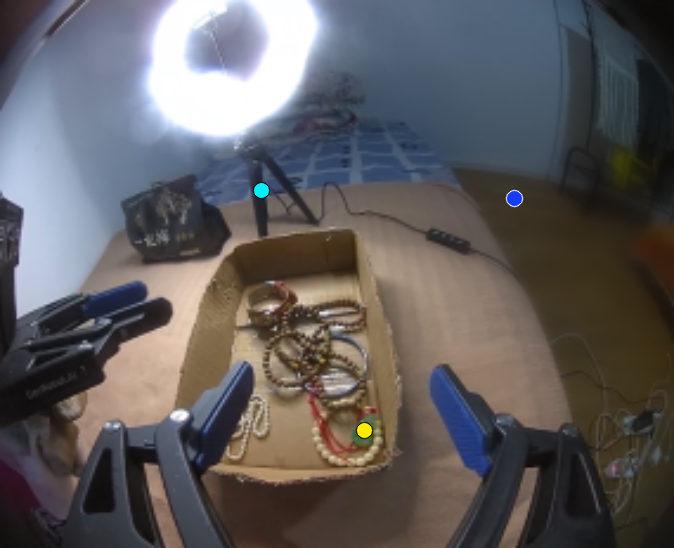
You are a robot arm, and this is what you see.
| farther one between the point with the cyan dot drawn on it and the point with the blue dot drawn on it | The point with the blue dot drawn on it. |
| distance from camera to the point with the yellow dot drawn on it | 193 millimetres. |
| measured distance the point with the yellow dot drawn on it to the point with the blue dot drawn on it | 1516 millimetres. |
